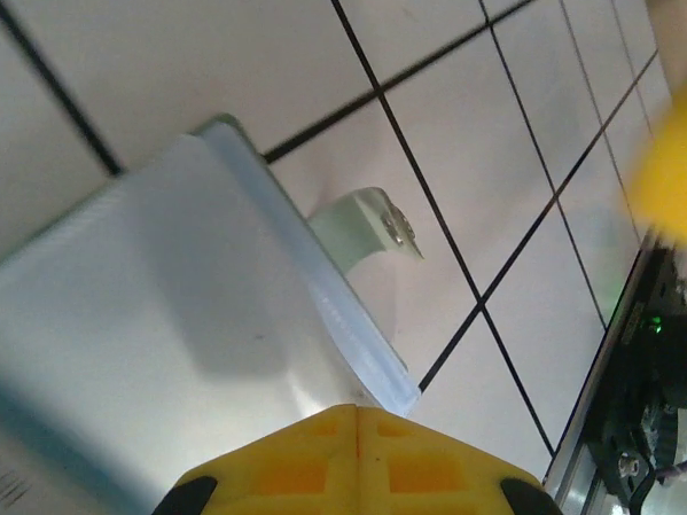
(1) Figure out whether the point at (668, 286) or the point at (443, 229) is nearer the camera.
A. the point at (668, 286)
B. the point at (443, 229)
Solution: B
(2) How far is the point at (82, 213) beyond the point at (305, 454) as seen from the camera?
A. 2.5cm
B. 1.4cm
Solution: A
(3) In this picture, how far from the camera is the point at (385, 170)?
A. 11.7cm
B. 16.9cm
Solution: B
(4) Measure how far the point at (305, 454) and the point at (82, 213) are from each other.
A. 13.1cm
B. 6.9cm
C. 1.9cm
D. 3.6cm
Solution: B
